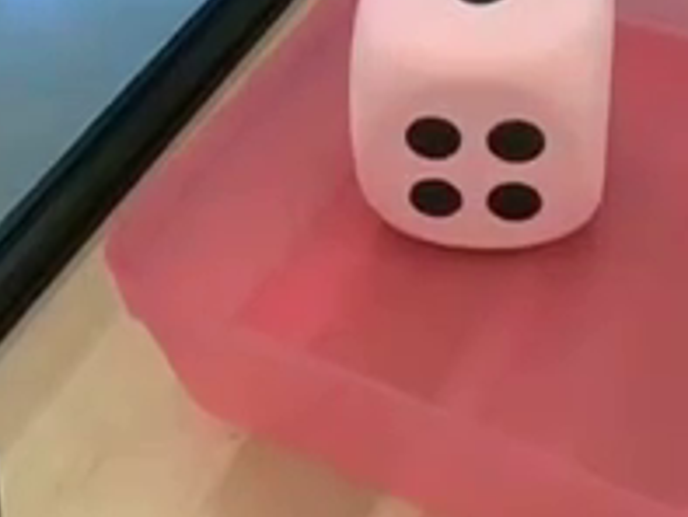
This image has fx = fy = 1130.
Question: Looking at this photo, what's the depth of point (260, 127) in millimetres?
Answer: 364

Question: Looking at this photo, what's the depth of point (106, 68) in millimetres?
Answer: 1686

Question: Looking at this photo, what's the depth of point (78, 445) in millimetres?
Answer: 349

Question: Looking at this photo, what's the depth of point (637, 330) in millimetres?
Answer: 359

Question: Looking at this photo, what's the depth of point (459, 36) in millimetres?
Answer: 334

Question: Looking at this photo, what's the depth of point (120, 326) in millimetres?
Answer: 380

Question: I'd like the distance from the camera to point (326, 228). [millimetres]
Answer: 395

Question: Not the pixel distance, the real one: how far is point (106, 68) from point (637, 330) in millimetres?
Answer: 1434

